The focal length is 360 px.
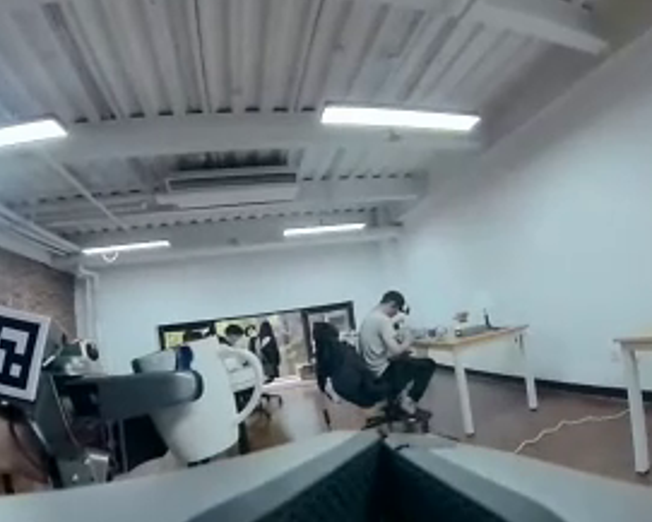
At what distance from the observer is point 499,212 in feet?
10.550

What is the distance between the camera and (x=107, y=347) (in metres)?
4.481

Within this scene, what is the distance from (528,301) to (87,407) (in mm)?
3391

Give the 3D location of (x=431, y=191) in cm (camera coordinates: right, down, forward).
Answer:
(130.8, -87.8, 435.0)

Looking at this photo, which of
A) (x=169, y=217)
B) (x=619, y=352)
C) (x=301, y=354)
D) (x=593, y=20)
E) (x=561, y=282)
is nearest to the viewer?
(x=593, y=20)

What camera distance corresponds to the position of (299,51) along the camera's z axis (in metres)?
2.218

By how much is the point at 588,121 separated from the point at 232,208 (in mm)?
3873

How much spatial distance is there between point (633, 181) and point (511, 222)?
1.290 metres

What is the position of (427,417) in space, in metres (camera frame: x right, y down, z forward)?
(0.750, 1.213, 2.600)

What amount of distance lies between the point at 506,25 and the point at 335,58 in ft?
3.752

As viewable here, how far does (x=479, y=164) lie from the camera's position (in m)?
3.384

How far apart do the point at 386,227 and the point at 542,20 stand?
347.0 cm

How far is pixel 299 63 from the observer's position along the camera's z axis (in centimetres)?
233.2

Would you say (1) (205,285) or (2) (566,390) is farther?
(1) (205,285)

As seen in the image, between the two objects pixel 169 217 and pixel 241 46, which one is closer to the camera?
pixel 241 46

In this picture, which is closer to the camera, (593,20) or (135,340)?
(593,20)

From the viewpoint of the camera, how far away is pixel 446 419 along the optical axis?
2.723m

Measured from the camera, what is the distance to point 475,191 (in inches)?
138.82

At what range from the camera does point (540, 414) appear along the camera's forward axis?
2289 mm

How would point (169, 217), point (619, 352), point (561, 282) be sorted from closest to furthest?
point (619, 352)
point (561, 282)
point (169, 217)

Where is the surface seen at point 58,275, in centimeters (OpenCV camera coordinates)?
(-367.2, 20.6, 456.7)

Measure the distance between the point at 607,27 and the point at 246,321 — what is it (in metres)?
4.822

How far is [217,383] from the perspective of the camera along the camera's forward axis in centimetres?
28.8
